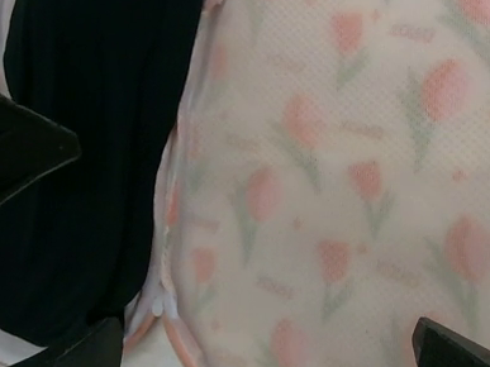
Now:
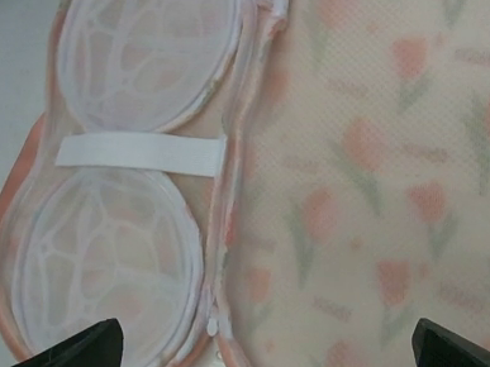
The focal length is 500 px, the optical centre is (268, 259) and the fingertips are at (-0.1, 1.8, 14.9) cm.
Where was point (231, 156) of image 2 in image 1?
[174, 137]
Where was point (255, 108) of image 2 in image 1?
[196, 85]
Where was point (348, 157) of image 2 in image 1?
[289, 135]
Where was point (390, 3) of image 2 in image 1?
out of view
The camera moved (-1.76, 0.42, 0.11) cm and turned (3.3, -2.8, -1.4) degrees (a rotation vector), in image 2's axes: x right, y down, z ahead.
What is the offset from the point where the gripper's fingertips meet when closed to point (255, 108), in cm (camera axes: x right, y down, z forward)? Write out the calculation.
In image 1: (196, 85)
Lens distortion: small
Without the rotation = (196, 85) rotated by (-3.3, 2.8, 1.4) degrees = (226, 116)
Parallax in x = 226 - 255 = -29 px
Pixels from centre = 226 - 268 = -42 px
Depth = (focal length * move right - pixels from centre * move ahead) / parallax = (500 * (-1.76) - (-42) * 0.11) / (-29) = (-880 - (-4.62)) / (-29) = -875.38 / (-29) = 30.2 cm
Right of the camera = (x - centre x) * depth / focal length = (255 - 268) * 30.2 / 500 = -0.8 cm
Down from the camera = (y - centre y) * depth / focal length = (108 - 259) * 30.2 / 500 = -9.1 cm
Offset = (right, down, depth) - fingertips = (-0.8, -9.1, 30.2) - (-0.1, 1.8, 14.9) = (-0.7, -10.9, 15.3) cm
If I closed now, would that point be between the fingertips? no
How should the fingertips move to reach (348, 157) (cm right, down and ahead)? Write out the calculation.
In image 1: (289, 135)
Lens distortion: small
Without the rotation = (289, 135) rotated by (-3.3, 2.8, 1.4) degrees = (316, 166)
Parallax in x = 316 - 348 = -32 px
Pixels from centre = 316 - 268 = 48 px
Depth = (focal length * move right - pixels from centre * move ahead) / parallax = (500 * (-1.76) - 48 * 0.11) / (-32) = (-880 - 5.28) / (-32) = -885.28 / (-32) = 27.7 cm
Right of the camera = (x - centre x) * depth / focal length = (348 - 268) * 27.7 / 500 = 4.4 cm
Down from the camera = (y - centre y) * depth / focal length = (157 - 259) * 27.7 / 500 = -5.7 cm
Offset = (right, down, depth) - fingertips = (4.4, -5.7, 27.7) - (-0.1, 1.8, 14.9) = (4.5, -7.5, 12.8) cm
If I closed now, would that point be between the fingertips? no
